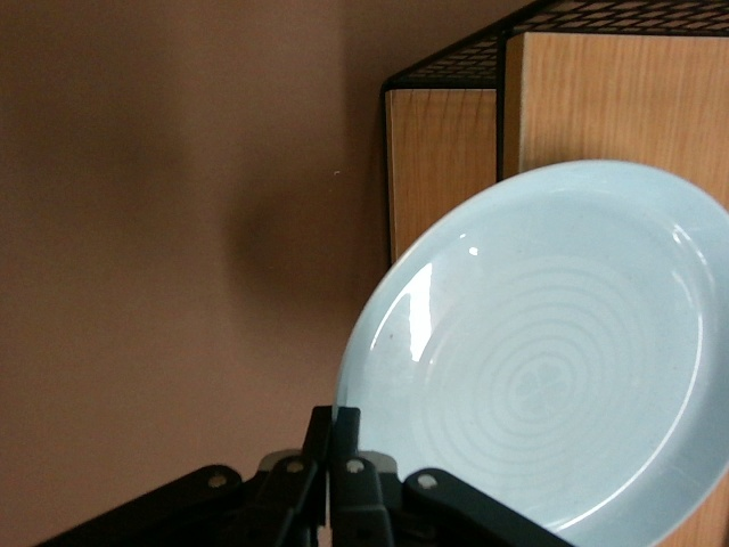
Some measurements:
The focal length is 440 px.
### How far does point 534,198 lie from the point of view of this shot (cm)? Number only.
15.0

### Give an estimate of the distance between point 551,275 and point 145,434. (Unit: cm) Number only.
29.0

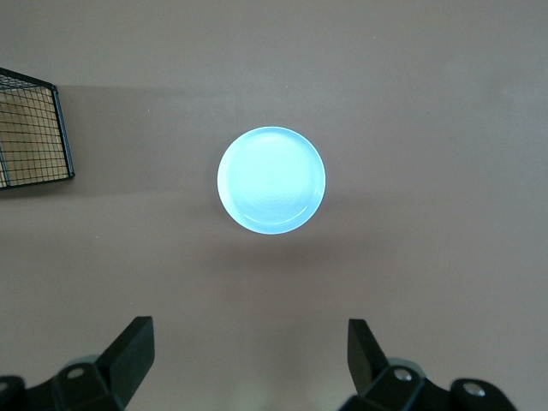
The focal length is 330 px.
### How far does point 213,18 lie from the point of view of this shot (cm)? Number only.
53.2

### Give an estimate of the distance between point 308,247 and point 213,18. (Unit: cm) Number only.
42.0

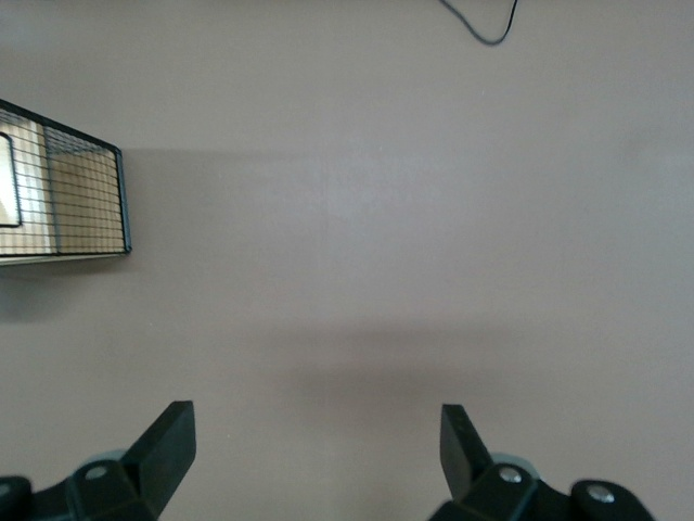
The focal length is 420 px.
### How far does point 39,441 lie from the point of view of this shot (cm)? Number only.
64.3

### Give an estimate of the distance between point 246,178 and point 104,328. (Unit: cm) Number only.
31.4

